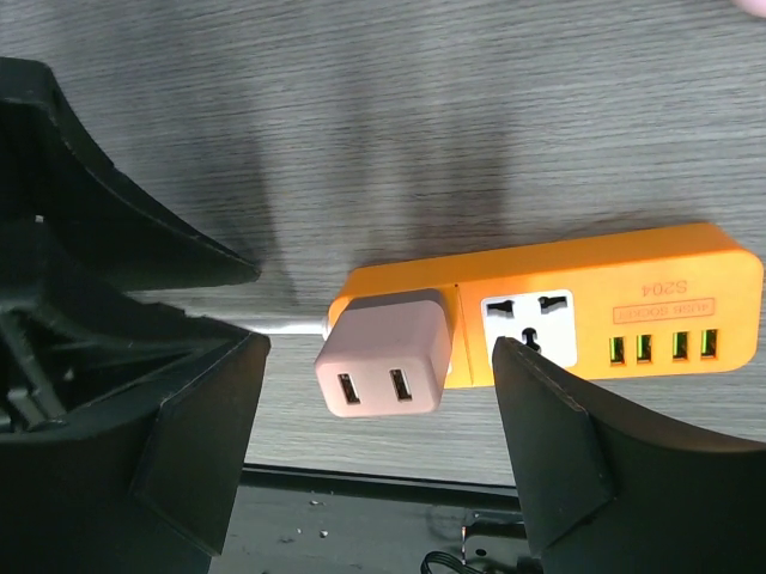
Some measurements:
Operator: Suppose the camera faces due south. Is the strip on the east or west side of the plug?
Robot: West.
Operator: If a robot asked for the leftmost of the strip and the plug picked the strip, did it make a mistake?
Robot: Yes.
